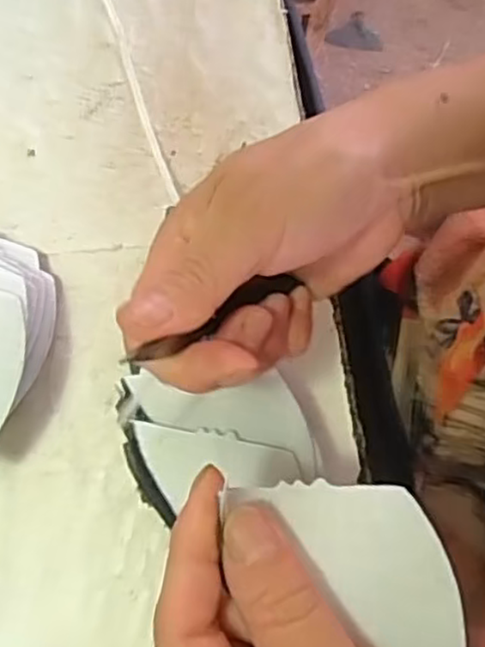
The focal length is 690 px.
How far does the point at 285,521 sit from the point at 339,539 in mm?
17

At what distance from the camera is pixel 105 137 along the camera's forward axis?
35.4 cm

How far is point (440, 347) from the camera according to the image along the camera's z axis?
0.442 meters

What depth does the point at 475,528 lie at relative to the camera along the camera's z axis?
0.405 m

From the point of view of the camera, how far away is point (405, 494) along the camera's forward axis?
24.0 cm

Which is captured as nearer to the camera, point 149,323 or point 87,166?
point 149,323

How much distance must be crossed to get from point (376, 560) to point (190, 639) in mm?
62

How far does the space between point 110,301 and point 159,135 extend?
0.094 meters

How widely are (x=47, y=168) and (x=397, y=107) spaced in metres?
0.185

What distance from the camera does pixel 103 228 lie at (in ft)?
1.142

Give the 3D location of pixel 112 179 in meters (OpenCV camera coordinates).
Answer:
(-0.069, -0.077, 0.352)

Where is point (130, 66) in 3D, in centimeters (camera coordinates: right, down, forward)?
(-6.2, -14.3, 36.1)

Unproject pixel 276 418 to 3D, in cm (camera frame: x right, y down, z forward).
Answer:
(1.3, 3.8, 31.0)

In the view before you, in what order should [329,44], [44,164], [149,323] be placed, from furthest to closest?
[329,44] → [44,164] → [149,323]

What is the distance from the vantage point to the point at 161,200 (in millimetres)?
353

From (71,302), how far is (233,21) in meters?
0.183

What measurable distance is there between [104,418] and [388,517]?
151mm

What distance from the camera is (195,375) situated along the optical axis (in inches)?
8.94

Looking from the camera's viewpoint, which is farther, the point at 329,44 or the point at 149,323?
the point at 329,44

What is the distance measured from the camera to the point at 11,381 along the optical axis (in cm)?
29.4

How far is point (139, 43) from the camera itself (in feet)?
1.194

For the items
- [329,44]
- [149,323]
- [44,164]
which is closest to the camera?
[149,323]
